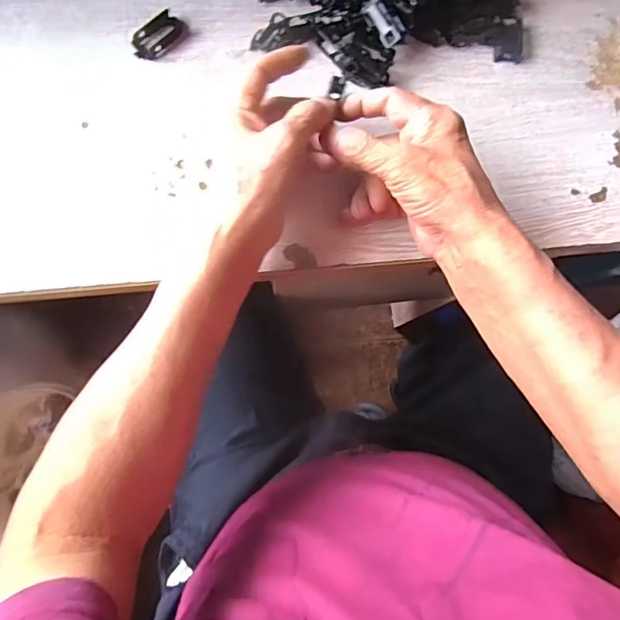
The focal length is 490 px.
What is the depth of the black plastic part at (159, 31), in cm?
41.9
